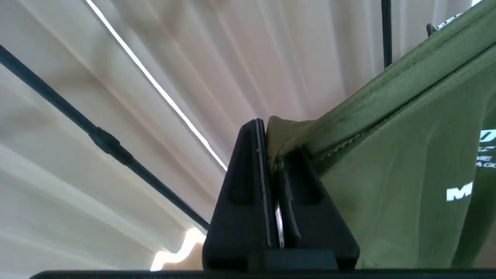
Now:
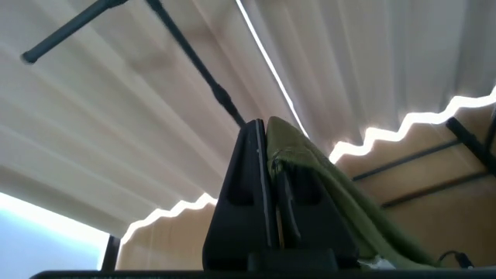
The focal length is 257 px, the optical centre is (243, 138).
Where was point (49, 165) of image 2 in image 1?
out of view
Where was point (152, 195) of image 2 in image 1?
out of view
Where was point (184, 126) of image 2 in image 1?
[80, 196]
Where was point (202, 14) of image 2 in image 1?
[76, 55]
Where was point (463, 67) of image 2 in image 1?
[352, 83]
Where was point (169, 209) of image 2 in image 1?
out of view
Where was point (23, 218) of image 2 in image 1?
out of view
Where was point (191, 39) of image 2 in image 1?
[65, 85]
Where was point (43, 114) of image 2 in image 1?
out of view
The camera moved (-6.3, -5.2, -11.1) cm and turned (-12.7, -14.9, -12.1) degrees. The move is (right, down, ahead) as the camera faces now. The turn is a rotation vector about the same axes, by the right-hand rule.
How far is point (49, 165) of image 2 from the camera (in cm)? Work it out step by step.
In image 1: out of view, so can't triangulate
Estimated depth ≈ 116.2 cm
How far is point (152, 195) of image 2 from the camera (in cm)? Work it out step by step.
In image 1: out of view, so can't triangulate
Estimated depth ≈ 149.5 cm
